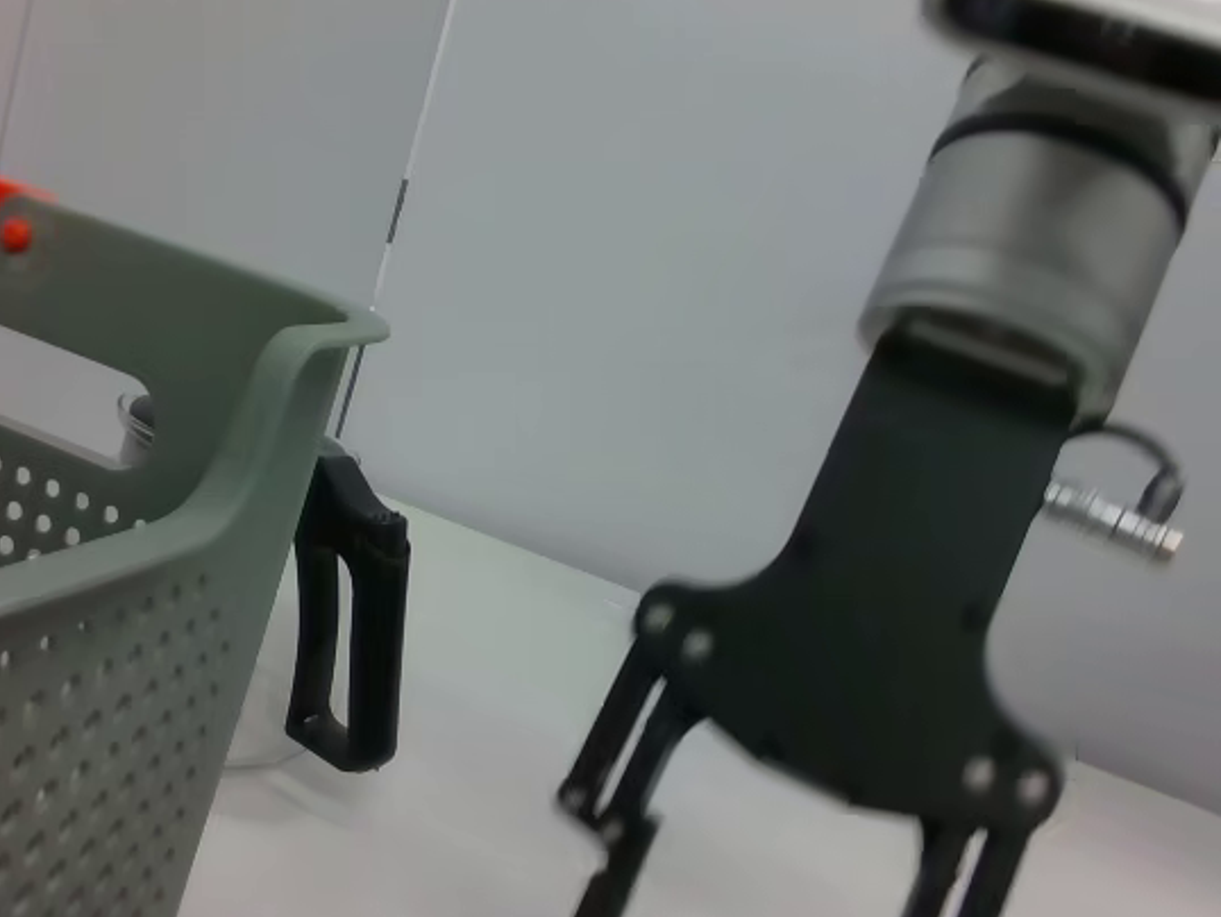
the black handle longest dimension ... 10.7 centimeters
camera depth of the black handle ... 47.7 centimeters
